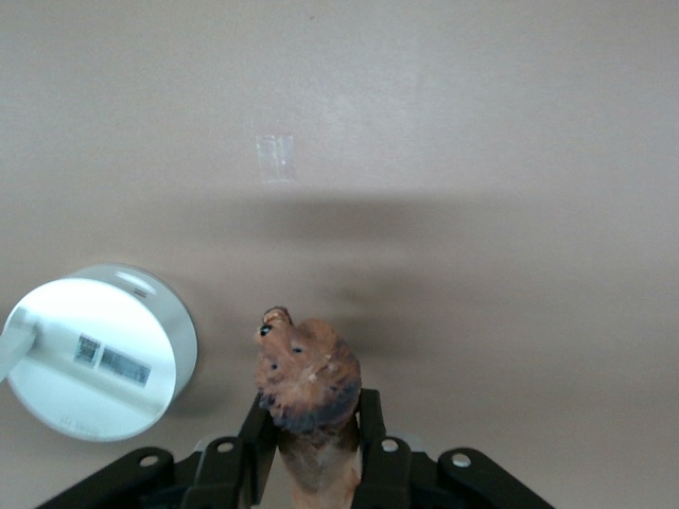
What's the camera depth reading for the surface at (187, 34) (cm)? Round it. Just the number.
25

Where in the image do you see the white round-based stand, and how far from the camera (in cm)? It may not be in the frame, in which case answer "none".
(99, 351), 28 centimetres

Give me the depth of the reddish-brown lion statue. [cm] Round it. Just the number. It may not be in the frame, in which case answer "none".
13

